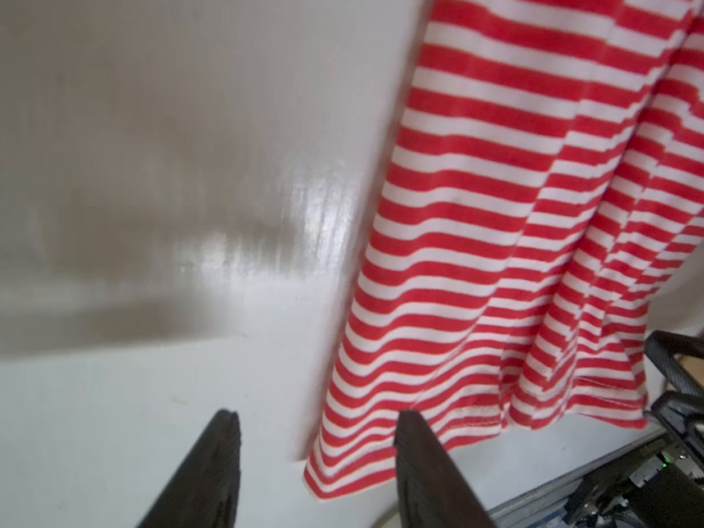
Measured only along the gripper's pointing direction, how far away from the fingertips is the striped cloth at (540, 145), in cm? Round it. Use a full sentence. Measured along the approach axis, the fingertips are short of the striped cloth at (540, 145) by 4 cm.
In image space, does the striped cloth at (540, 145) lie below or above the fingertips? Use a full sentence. In the photo, the striped cloth at (540, 145) is above the fingertips.
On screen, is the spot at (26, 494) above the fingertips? No.
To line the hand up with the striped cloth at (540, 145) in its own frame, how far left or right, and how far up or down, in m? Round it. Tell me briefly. The gripper should go 0.06 m right and 0.06 m up.
